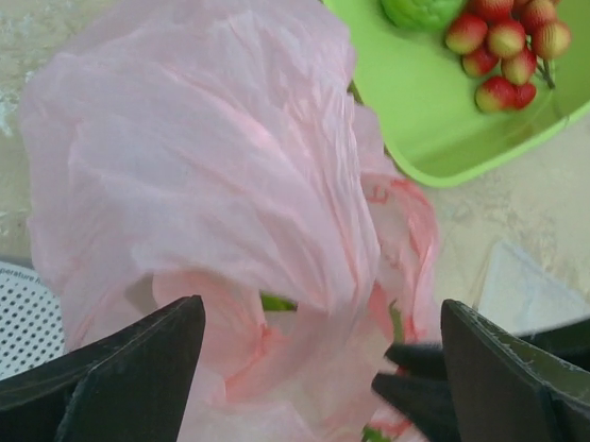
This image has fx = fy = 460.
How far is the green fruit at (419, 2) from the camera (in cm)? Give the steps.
True size ≈ 7.4 cm
Edges: (382, 2), (464, 2)
Apparent size = 464 − 382 = 82 px
Depth = focal length × true size ÷ apparent size = 460 × 7.4 ÷ 82 = 41.5 cm
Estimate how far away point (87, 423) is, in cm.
7.9
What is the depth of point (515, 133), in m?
0.48
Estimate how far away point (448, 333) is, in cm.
13.4
